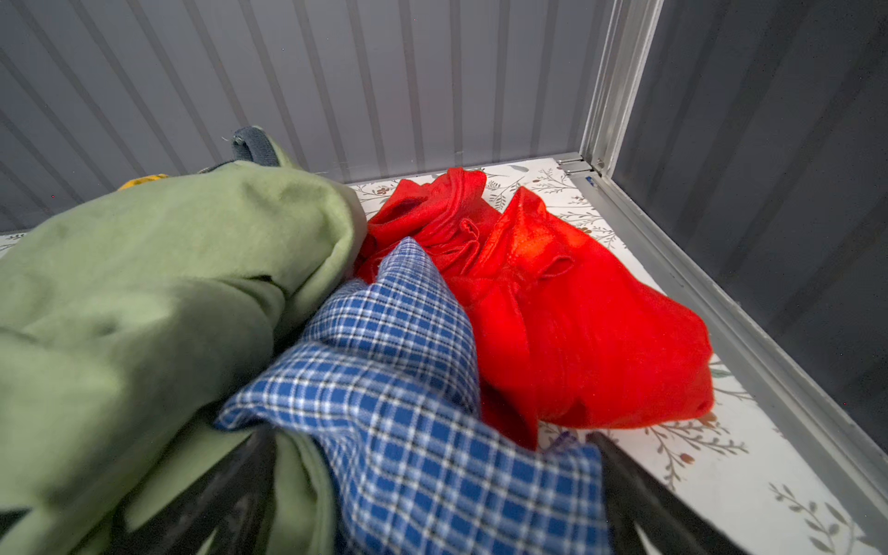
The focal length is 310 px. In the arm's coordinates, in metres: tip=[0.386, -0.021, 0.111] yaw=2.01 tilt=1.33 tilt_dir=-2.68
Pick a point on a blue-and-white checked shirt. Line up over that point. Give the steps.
Blue-and-white checked shirt: pixel (374, 382)
Spot straight below the gripper: (425, 448)
Offset right in the picture ~ -0.011 m
Offset up in the picture ~ 0.003 m
Picture right, in the arm's axes = (cos(yaw), sin(yaw)) = (cos(2.01), sin(2.01)) = (-0.425, 0.905)
Picture up, in the arm's axes = (-sin(yaw), cos(yaw)) = (-0.905, -0.425)
Move = offset right * picture right + offset up * picture up = -0.011 * (-0.425, 0.905) + 0.003 * (-0.905, -0.425) = (0.002, -0.011) m
Target = tip + move = (0.386, -0.021) + (0.002, -0.011) = (0.388, -0.032) m
Distance to move = sqrt(0.002**2 + (-0.011)**2) = 0.011 m
Lined up before the move (within 0.02 m)? 0.011 < 0.02, so yes
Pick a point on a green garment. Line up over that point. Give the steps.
Green garment: pixel (158, 287)
Spot straight below the gripper: (425, 448)
Offset right in the picture ~ -0.070 m
Offset up in the picture ~ 0.024 m
Picture right, in the arm's axes = (cos(yaw), sin(yaw)) = (cos(2.01), sin(2.01)) = (-0.425, 0.905)
Picture up, in the arm's axes = (-sin(yaw), cos(yaw)) = (-0.905, -0.425)
Move = offset right * picture right + offset up * picture up = -0.070 * (-0.425, 0.905) + 0.024 * (-0.905, -0.425) = (0.008, -0.074) m
Target = tip + move = (0.386, -0.021) + (0.008, -0.074) = (0.394, -0.095) m
Distance to move = sqrt(0.008**2 + (-0.074)**2) = 0.074 m
Lined up before the move (within 0.02 m)? 0.074 >= 0.02, so no
